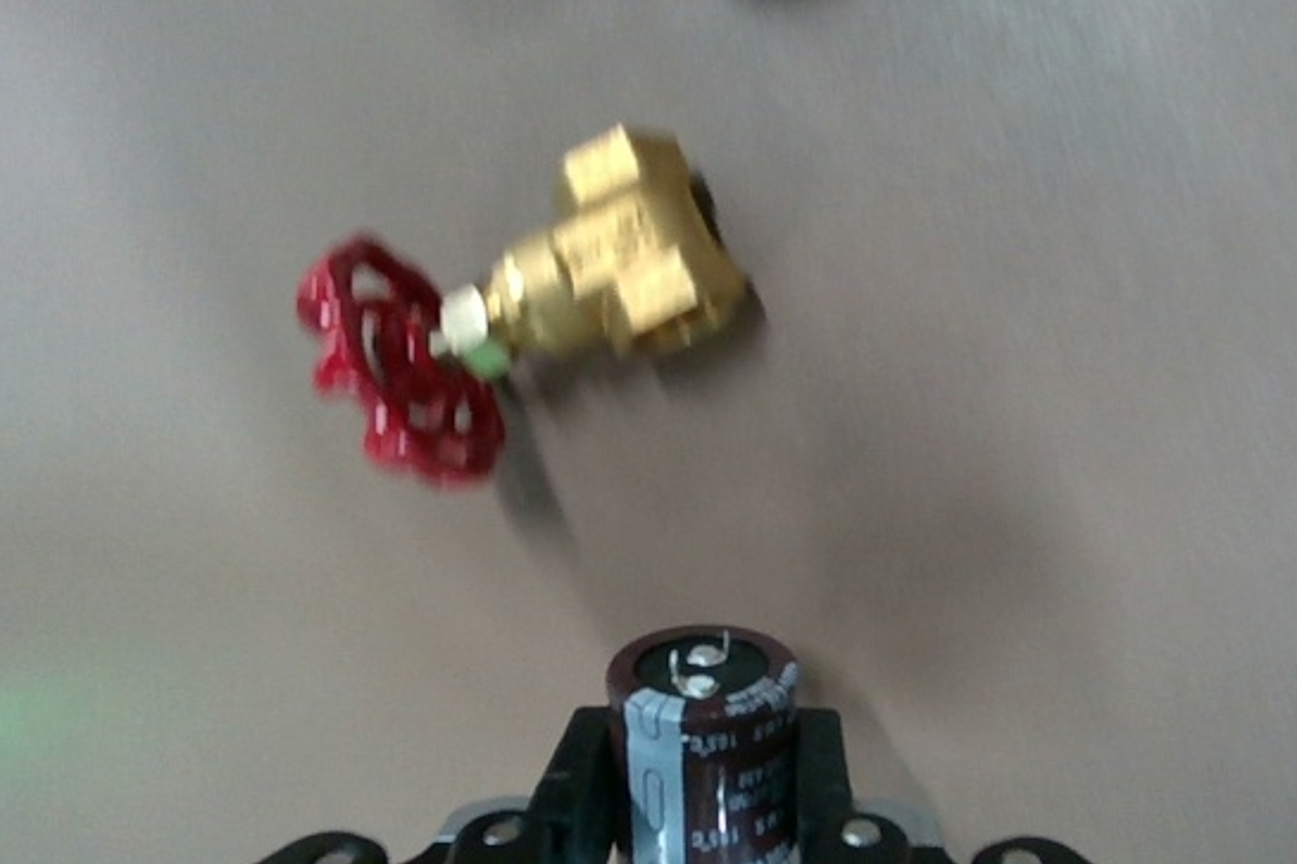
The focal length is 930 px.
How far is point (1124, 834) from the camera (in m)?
0.16
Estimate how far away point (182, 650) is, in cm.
25.2
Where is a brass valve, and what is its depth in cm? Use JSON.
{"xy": [600, 270], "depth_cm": 16.3}
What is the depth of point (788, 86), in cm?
17.5
